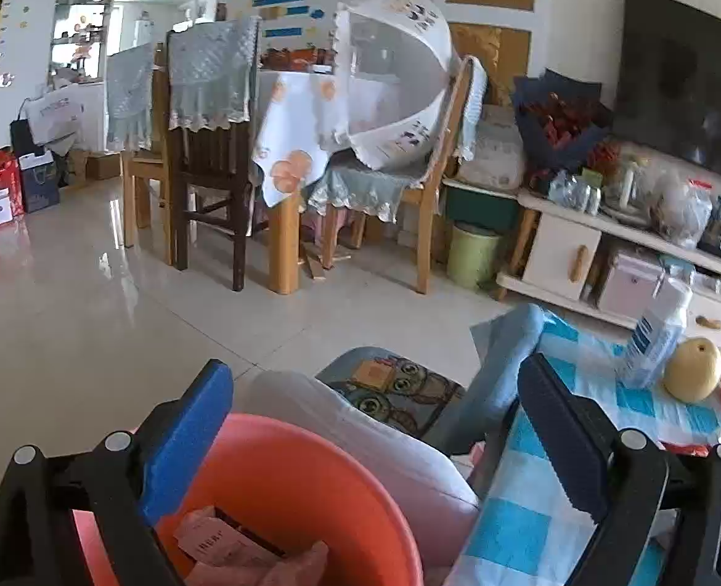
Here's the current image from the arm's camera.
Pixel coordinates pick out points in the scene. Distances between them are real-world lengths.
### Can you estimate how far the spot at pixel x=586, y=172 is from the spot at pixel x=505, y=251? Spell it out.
Forty-seven centimetres

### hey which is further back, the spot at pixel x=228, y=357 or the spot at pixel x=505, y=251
The spot at pixel x=505, y=251

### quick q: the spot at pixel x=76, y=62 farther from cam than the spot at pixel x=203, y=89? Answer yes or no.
Yes

